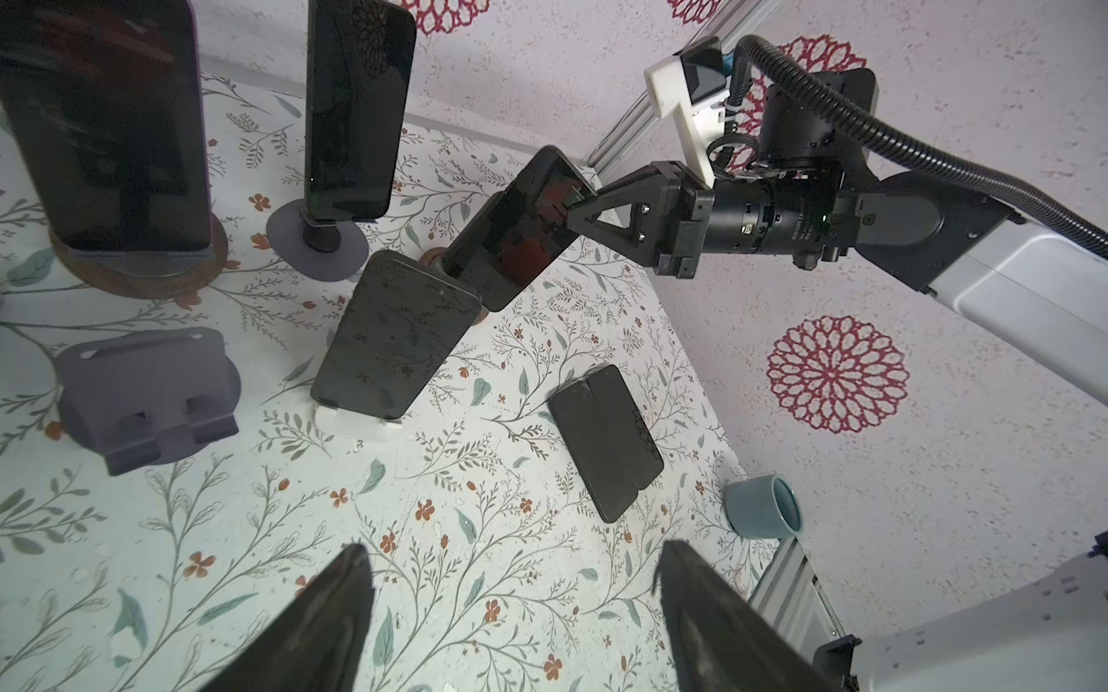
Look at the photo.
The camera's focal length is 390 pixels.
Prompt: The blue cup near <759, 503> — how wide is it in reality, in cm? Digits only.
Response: 9.8

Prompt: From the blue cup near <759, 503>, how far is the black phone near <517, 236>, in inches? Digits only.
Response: 19.1

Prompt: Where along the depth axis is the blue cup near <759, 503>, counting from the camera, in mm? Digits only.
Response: 533

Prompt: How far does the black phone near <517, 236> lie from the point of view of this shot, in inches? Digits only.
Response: 13.4

